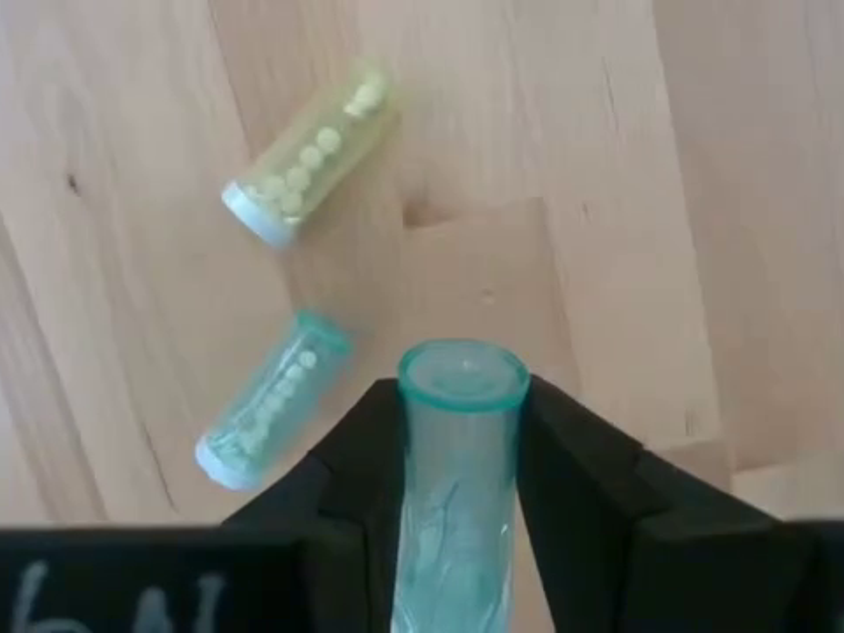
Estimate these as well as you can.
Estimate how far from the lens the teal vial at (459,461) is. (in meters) Estimated at 0.094 m.
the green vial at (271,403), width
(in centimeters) Roughly 2.5 cm.
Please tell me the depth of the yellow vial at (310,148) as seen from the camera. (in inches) Around 7.7 in.
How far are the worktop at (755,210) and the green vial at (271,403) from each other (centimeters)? Around 18.4 cm, point to point.
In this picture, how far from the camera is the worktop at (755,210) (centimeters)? Looks like 19.4 cm.
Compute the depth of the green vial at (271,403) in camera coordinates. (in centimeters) Close to 21.4 cm.
